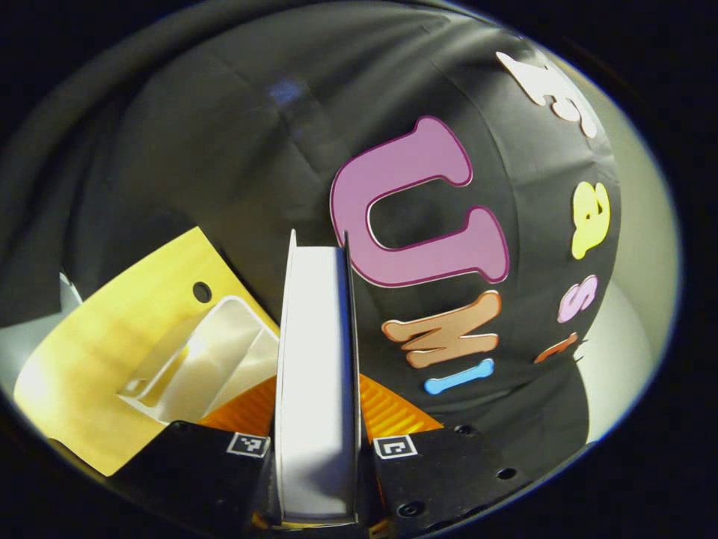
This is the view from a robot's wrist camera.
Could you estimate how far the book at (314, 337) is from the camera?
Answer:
10.9 centimetres.
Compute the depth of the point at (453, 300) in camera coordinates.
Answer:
49.0 centimetres.
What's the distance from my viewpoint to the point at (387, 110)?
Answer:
28.7 centimetres.
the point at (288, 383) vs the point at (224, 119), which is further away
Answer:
The point at (224, 119).
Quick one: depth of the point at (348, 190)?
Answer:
36.6 centimetres.
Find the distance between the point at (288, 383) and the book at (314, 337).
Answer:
2.9 centimetres.
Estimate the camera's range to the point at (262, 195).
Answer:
37.0 centimetres.
